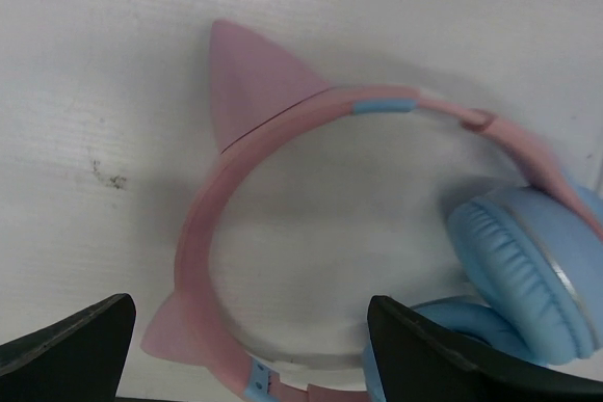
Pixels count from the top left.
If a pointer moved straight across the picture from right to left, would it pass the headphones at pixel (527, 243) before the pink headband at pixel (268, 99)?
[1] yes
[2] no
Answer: [1] yes
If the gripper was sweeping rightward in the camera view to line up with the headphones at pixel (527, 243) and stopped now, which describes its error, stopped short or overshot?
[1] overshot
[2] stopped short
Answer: [2] stopped short
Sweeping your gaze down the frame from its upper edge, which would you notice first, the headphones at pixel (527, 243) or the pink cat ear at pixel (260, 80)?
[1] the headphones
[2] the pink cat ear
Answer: [2] the pink cat ear
